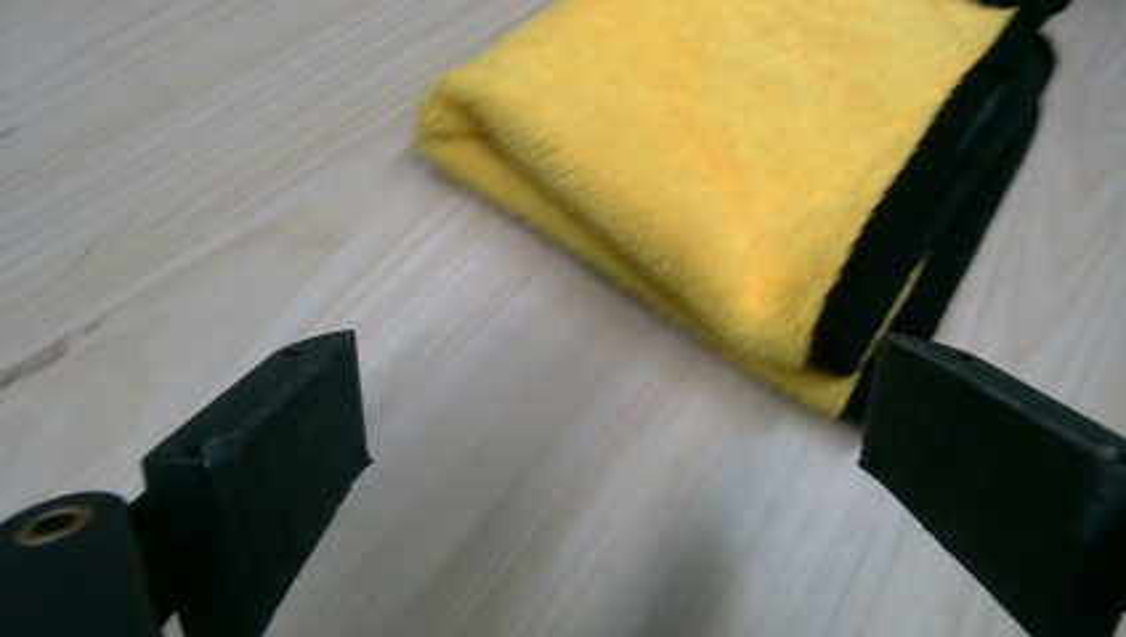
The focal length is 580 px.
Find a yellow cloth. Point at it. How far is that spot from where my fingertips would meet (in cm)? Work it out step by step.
Where the fingertips would meet: pixel (612, 357), depth ≈ 11.4 cm
Yellow cloth: pixel (689, 131), depth ≈ 17.7 cm
Ahead = object depth − fingertip depth = 17.7 − 11.4 = 6.3 cm
Right of the fingertips ≈ 2.9 cm
Down from the fingertips ≈ -6.5 cm
Total distance = √(ahead² + right² + down²) = √(6.3² + 2.9² + (-6.5)²) = 9.5 cm
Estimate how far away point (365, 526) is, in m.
0.129
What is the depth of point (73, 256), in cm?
15.8
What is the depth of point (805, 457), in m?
0.143
